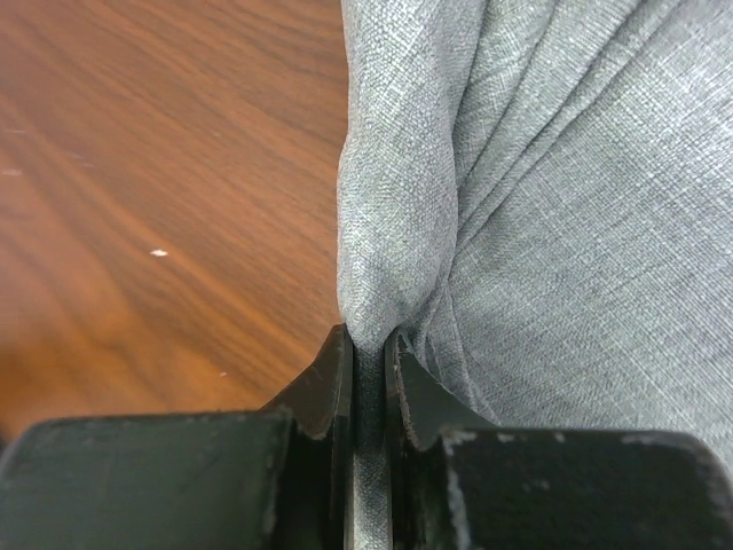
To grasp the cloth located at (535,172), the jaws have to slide right.
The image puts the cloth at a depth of 126 mm.
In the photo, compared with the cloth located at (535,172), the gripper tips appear lower.
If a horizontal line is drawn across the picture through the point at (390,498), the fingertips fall above it.
